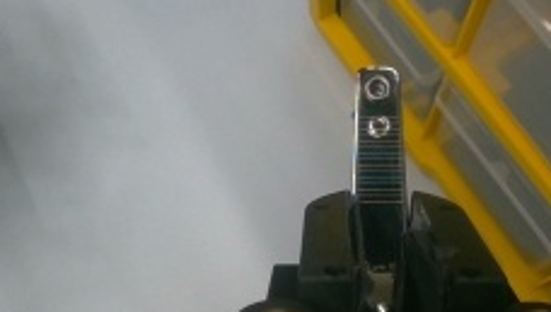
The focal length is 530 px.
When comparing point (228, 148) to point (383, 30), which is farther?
point (228, 148)

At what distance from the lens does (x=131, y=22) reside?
1.470 ft

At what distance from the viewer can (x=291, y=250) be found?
0.359 m

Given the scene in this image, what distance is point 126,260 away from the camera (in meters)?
0.370

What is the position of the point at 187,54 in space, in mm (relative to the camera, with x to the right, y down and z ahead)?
(-68, -78, 432)

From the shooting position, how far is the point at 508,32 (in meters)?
0.225

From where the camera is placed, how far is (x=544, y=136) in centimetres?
23.5

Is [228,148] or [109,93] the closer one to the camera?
[228,148]

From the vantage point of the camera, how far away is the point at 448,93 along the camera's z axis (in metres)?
0.285

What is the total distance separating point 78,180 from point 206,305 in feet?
0.442

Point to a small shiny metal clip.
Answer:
[378, 139]

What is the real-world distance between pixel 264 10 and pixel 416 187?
190 mm

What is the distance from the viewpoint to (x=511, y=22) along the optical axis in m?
0.220

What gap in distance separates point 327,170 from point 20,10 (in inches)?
11.30

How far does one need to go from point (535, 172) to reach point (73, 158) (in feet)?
1.040

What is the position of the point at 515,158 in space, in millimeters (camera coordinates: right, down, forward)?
(121, 1, 254)

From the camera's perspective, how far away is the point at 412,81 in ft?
1.102

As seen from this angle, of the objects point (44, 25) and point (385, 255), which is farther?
point (44, 25)
